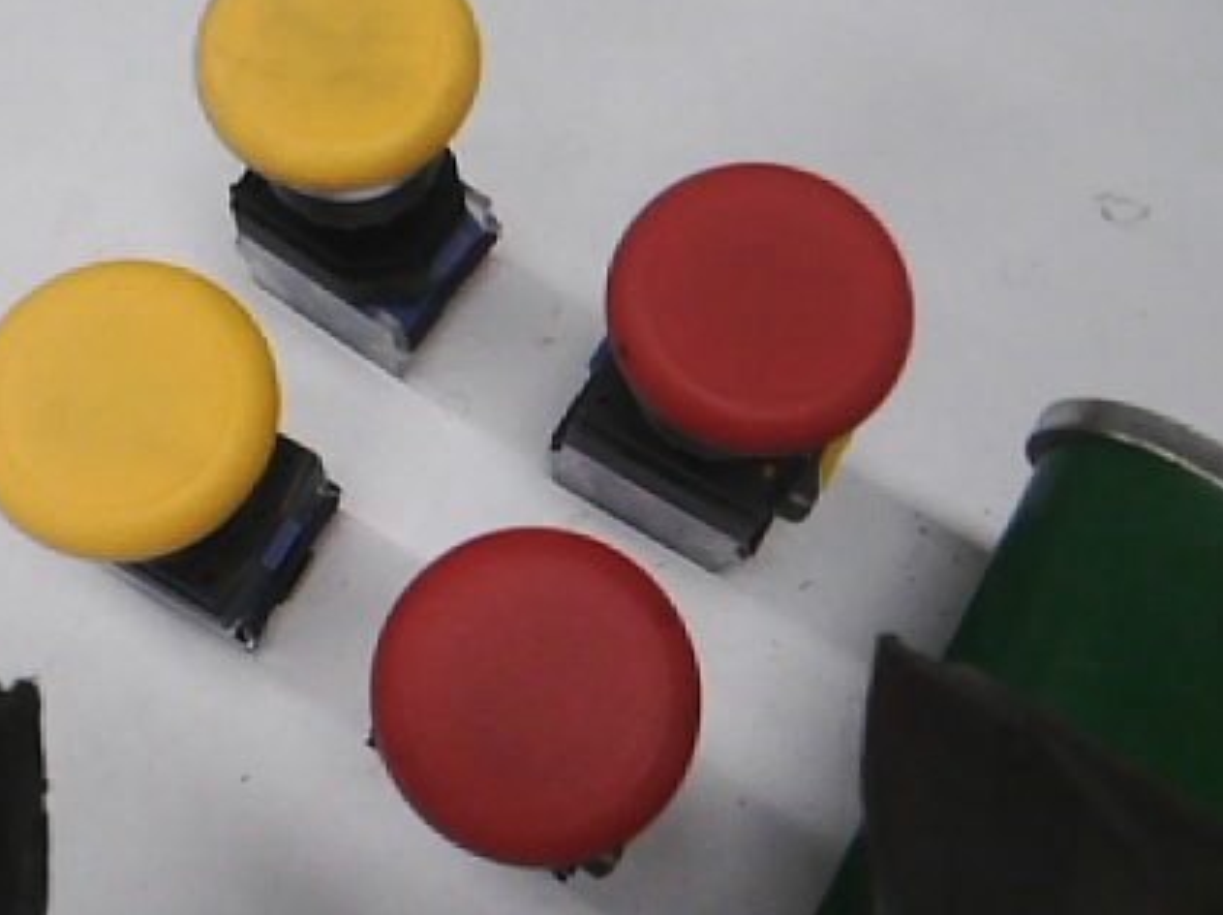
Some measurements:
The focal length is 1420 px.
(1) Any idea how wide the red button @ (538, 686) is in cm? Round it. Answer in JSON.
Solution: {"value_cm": 4}
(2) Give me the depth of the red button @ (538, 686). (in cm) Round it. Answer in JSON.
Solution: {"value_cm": 16}
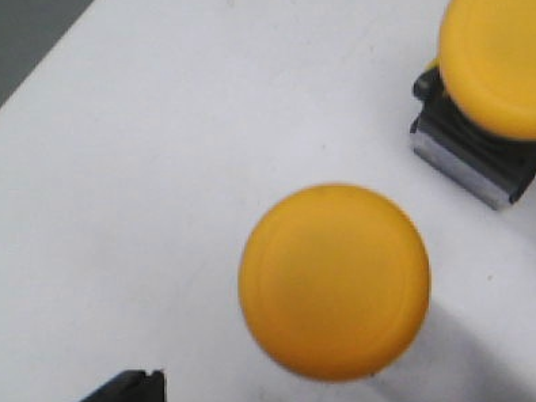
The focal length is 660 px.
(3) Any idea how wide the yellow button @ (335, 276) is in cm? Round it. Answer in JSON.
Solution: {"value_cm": 4}
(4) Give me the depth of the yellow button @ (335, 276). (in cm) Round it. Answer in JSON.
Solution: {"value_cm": 13}
